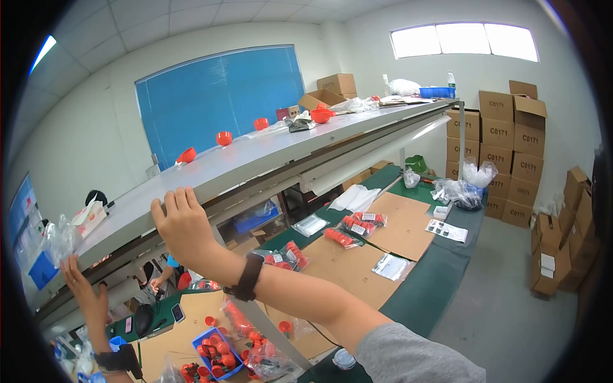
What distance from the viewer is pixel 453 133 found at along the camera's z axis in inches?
74.83

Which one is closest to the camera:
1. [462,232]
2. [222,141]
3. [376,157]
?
[376,157]

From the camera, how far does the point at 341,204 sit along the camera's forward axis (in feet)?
5.45

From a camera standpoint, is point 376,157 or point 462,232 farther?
point 462,232

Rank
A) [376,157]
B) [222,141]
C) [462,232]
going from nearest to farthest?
[376,157]
[222,141]
[462,232]

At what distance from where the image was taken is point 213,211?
36.9 centimetres

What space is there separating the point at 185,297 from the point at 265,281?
1.21m

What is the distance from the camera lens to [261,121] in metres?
0.79

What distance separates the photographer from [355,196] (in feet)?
5.61

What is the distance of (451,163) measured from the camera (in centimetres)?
212.2

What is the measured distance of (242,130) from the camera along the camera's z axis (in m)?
2.46

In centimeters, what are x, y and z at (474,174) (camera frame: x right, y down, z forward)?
(147.5, -16.7, 126.1)

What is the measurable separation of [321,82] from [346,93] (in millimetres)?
459

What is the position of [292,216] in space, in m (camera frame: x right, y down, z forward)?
(-0.220, 0.347, 2.908)

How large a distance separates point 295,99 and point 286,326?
281.0 centimetres

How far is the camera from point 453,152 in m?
2.04

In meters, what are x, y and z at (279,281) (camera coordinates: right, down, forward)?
(-0.038, 0.121, 0.247)

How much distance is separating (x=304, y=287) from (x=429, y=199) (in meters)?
1.57

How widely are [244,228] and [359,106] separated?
6.714ft

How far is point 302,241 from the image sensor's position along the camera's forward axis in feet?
4.40

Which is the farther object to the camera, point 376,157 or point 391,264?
point 391,264

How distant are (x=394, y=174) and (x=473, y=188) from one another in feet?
2.78
